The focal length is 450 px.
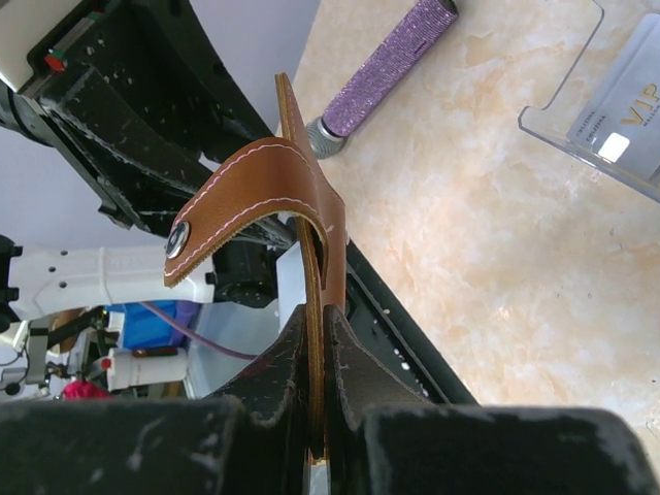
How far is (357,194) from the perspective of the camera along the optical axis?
21.33 inches

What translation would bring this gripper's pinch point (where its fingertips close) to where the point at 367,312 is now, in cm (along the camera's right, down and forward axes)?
(4.6, 5.4, 36.3)

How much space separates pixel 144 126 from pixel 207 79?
40 millimetres

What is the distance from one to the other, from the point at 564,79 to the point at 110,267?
1.472ft

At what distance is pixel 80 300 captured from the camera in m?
0.454

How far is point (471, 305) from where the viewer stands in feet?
1.288

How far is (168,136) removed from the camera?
0.229 metres

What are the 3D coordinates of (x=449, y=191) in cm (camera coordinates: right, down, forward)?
(11.3, -5.3, 42.2)

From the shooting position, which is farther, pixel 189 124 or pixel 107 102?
pixel 189 124

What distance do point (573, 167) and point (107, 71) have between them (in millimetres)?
305

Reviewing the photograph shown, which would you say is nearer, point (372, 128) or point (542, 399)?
point (542, 399)

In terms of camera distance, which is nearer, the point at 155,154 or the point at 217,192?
the point at 217,192

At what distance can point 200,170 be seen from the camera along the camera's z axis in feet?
0.658

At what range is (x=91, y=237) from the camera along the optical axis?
0.765m

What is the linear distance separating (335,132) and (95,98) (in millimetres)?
387

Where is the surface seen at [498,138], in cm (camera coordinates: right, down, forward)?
(14.4, -9.3, 37.9)

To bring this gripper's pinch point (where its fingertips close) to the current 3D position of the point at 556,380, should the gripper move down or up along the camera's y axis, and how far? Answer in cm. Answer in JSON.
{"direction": "down", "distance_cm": 7.7}

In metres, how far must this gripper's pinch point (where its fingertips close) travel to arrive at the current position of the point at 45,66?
0.142

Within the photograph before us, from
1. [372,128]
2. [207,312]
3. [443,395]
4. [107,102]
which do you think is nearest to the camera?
[107,102]

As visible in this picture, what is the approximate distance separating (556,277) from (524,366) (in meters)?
0.075

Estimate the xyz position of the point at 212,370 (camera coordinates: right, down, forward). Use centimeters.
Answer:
(-23.4, 24.7, 89.2)

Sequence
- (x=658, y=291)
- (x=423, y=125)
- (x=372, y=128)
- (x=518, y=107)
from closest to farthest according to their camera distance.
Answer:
(x=658, y=291), (x=518, y=107), (x=423, y=125), (x=372, y=128)

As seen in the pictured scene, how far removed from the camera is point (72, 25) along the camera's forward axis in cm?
17.3

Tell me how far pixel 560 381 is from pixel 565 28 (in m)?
0.264

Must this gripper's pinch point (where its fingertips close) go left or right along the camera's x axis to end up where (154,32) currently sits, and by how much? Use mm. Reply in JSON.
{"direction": "left", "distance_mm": 71}

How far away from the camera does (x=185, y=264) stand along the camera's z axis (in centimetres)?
10.7

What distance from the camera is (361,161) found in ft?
1.763
